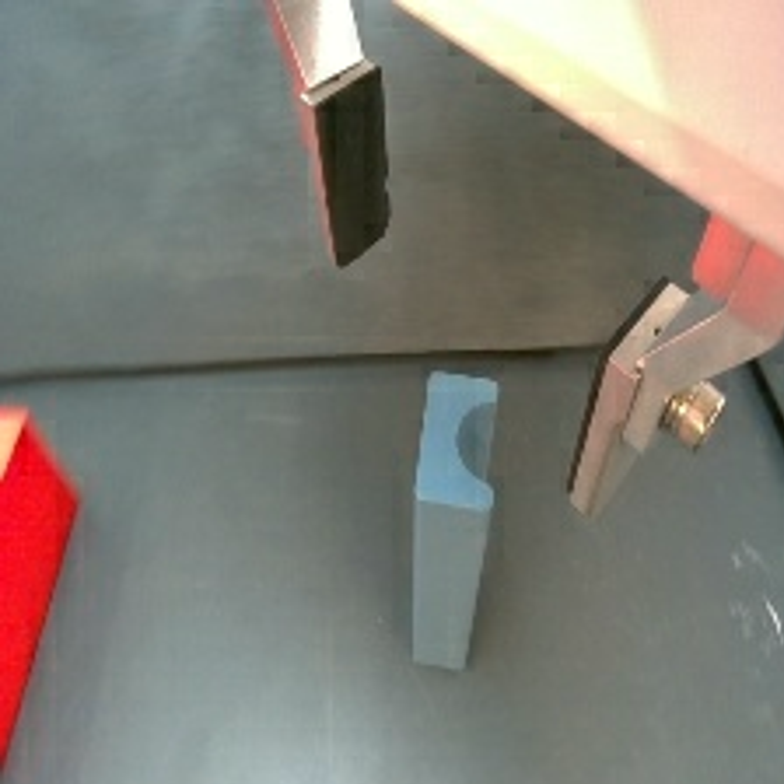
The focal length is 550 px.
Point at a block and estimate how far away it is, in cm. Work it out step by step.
Location: (453, 509)
Opposite edges: (414, 519), (487, 524)
Span in pixels = √((487 - 414)² + (524 - 519)²) = 73 px
Actual span ≈ 2.2 cm
Distance = focal length × actual span / span in pixels = 550 × 2.2 / 73 = 16.6 cm
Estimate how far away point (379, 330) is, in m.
0.31
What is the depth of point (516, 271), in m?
0.31
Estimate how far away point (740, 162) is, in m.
0.08
